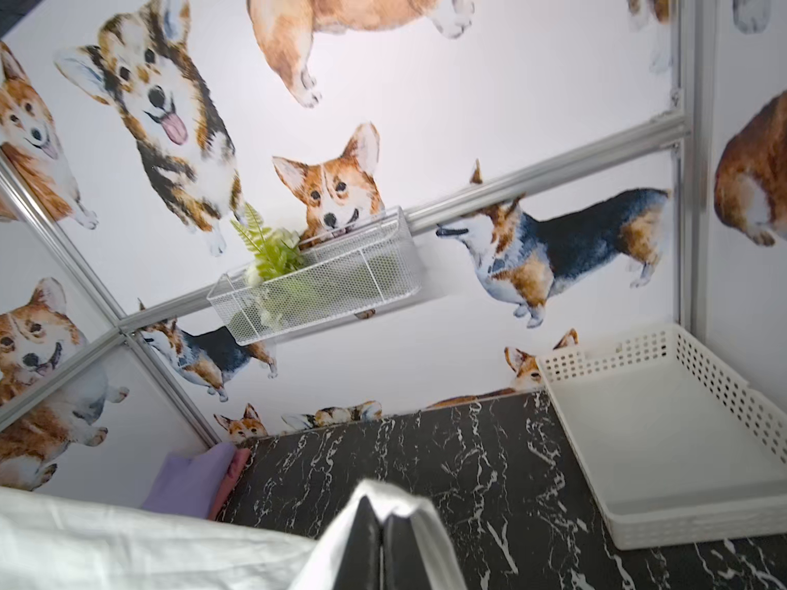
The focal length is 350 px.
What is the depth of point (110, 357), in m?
0.834
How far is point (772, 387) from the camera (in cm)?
48.5
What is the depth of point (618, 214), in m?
0.583
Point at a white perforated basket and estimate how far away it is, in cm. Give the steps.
Location: (700, 466)
Edges: (677, 326), (728, 537)
Size in pixels = sqrt((728 - 677)^2 + (537 - 326)^2) = 217 px
Actual size ≈ 32.8 cm
Distance from the camera = focal length * actual size / size in pixels = 350 * 32.8 / 217 = 52.9 cm
